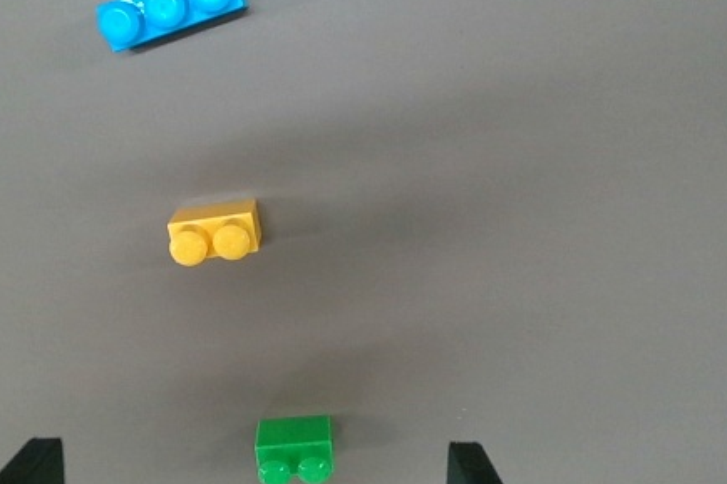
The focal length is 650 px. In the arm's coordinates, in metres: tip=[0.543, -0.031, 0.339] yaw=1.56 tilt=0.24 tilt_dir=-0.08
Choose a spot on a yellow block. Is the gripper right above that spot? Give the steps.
Yellow block: pixel (225, 228)
Going straight down, the gripper lands at: (292, 146)
Error right in the picture: about -0.047 m
Error up in the picture: about -0.048 m
Picture right, in the arm's axes = (cos(yaw), sin(yaw)) = (cos(1.56), sin(1.56)) = (0.011, 1.000)
Picture up, in the arm's axes = (-sin(yaw), cos(yaw)) = (-1.000, 0.011)
Move = error right * picture right + error up * picture up = -0.047 * (0.011, 1.000) + (-0.048) * (-1.000, 0.011) = (0.047, -0.048) m
New position = tip + move = (0.543, -0.031) + (0.047, -0.048) = (0.590, -0.079) m
Distance to move = sqrt(0.047^2 + (-0.048)^2) = 0.067 m
Lined up (within 0.02 m)? 0.067 >= 0.02, so no
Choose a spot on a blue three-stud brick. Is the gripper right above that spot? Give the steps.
Blue three-stud brick: pixel (166, 9)
Going straight down, the gripper lands at: (292, 146)
Error right in the picture: about -0.078 m
Error up in the picture: about 0.102 m
Picture right, in the arm's axes = (cos(yaw), sin(yaw)) = (cos(1.56), sin(1.56)) = (0.011, 1.000)
Picture up, in the arm's axes = (-sin(yaw), cos(yaw)) = (-1.000, 0.011)
Move = error right * picture right + error up * picture up = -0.078 * (0.011, 1.000) + 0.102 * (-1.000, 0.011) = (-0.103, -0.077) m
New position = tip + move = (0.543, -0.031) + (-0.103, -0.077) = (0.440, -0.108) m
Distance to move = sqrt((-0.103)^2 + (-0.077)^2) = 0.129 m
Lined up (within 0.02 m)? 0.129 >= 0.02, so no
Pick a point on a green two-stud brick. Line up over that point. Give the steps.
Green two-stud brick: pixel (292, 446)
Going straight down, the gripper lands at: (292, 146)
Error right in the picture: about -0.004 m
Error up in the picture: about -0.241 m
Picture right, in the arm's axes = (cos(yaw), sin(yaw)) = (cos(1.56), sin(1.56)) = (0.011, 1.000)
Picture up, in the arm's axes = (-sin(yaw), cos(yaw)) = (-1.000, 0.011)
Move = error right * picture right + error up * picture up = -0.004 * (0.011, 1.000) + (-0.241) * (-1.000, 0.011) = (0.241, -0.007) m
New position = tip + move = (0.543, -0.031) + (0.241, -0.007) = (0.784, -0.038) m
Distance to move = sqrt(0.241^2 + (-0.007)^2) = 0.241 m
Already lined up (within 0.02 m)? 0.241 >= 0.02, so no
